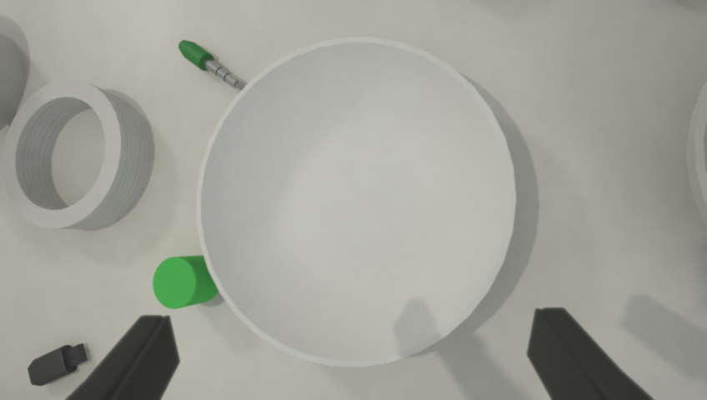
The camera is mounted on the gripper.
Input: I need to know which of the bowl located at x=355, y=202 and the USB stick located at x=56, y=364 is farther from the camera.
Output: USB stick
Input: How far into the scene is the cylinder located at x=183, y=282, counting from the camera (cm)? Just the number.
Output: 23.1
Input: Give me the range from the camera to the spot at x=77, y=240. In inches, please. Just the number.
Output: 11.3
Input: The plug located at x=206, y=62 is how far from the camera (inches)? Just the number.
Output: 10.3
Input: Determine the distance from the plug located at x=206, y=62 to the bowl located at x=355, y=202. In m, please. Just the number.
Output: 0.135
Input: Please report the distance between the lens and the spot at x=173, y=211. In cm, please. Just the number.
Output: 26.9
